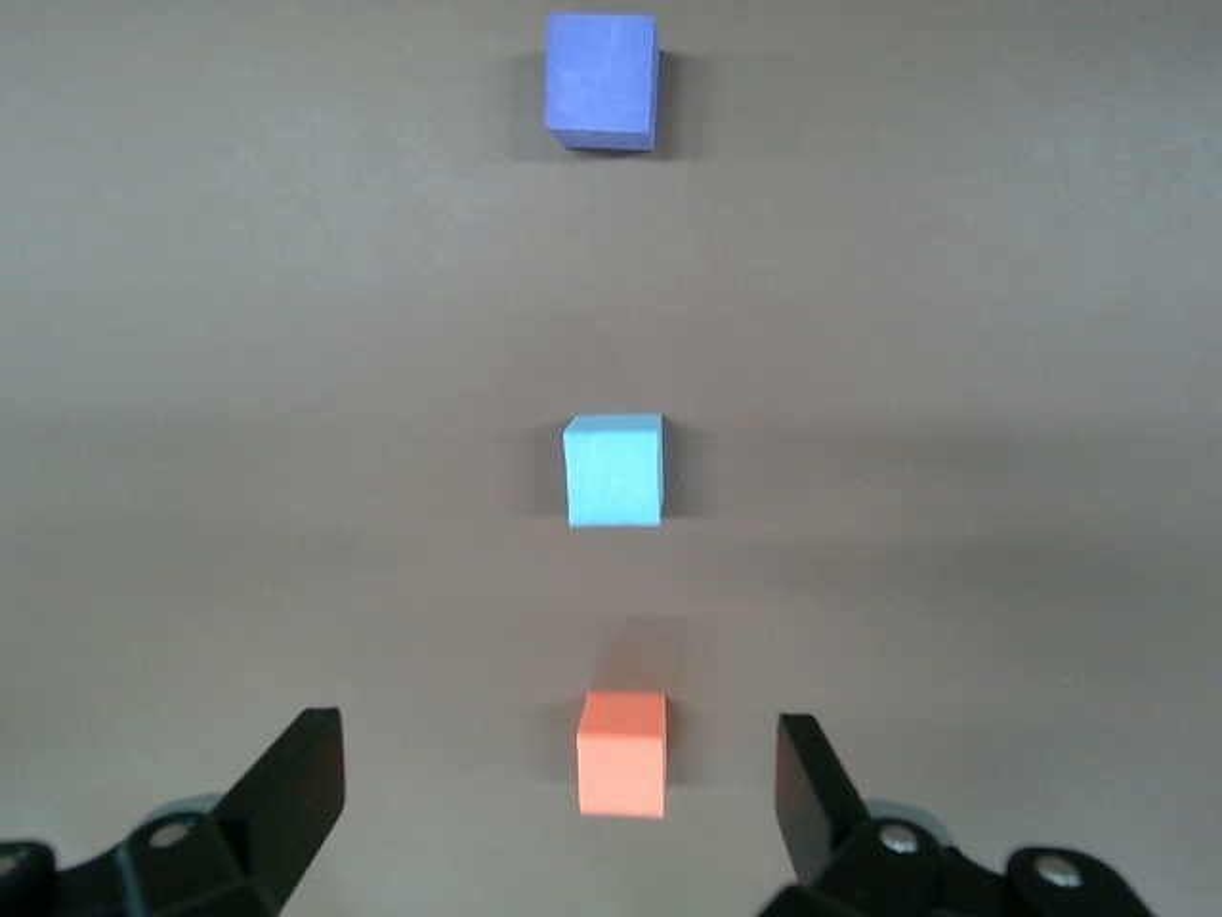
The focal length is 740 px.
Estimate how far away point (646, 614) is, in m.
0.55
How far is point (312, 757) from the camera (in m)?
0.14
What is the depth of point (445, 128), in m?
0.48
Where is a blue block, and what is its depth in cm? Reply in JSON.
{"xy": [600, 56], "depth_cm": 40.9}
